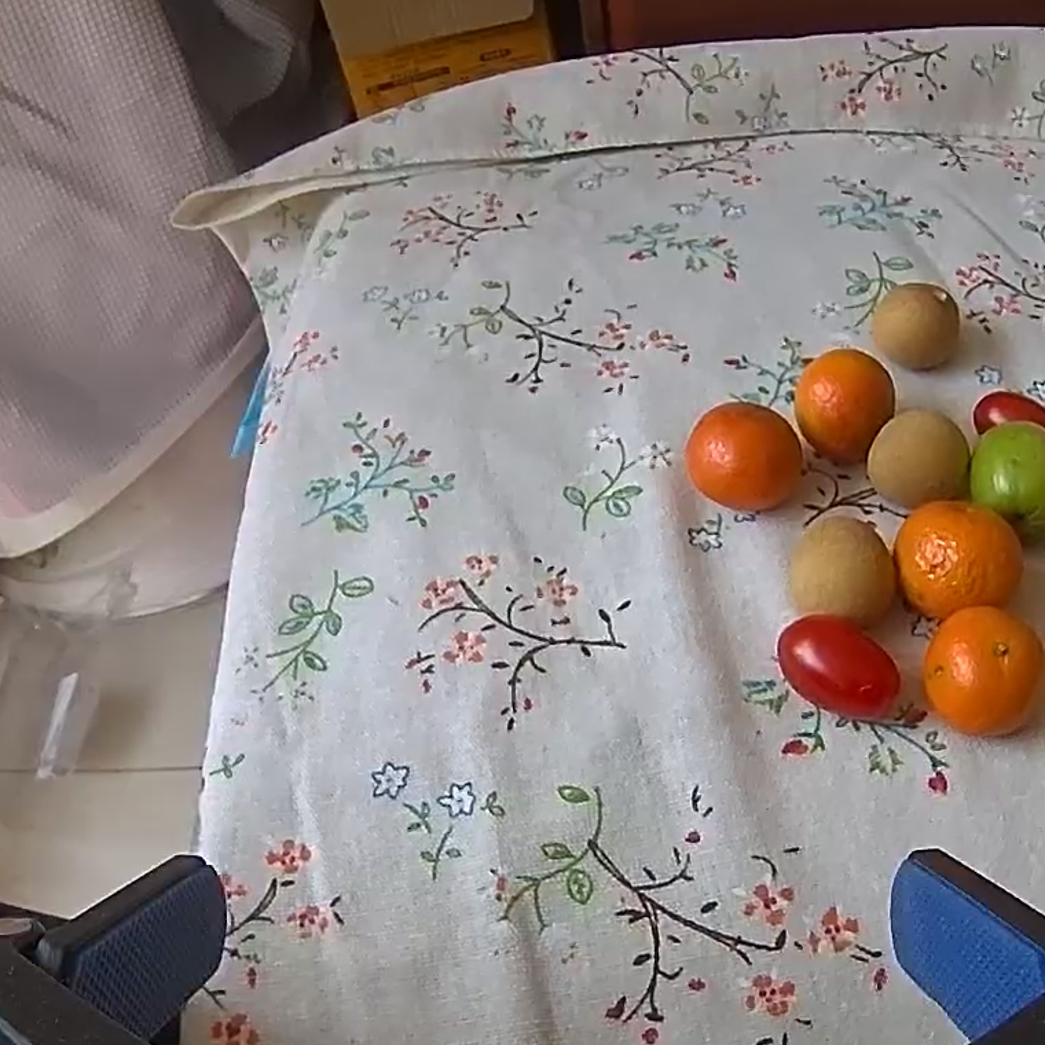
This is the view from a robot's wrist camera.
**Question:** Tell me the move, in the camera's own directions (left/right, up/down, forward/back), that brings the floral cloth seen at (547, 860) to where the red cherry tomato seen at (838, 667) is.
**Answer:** 67 millimetres to the right; 43 millimetres up; 4 millimetres forward.

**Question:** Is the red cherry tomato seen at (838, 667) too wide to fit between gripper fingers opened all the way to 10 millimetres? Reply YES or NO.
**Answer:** YES.

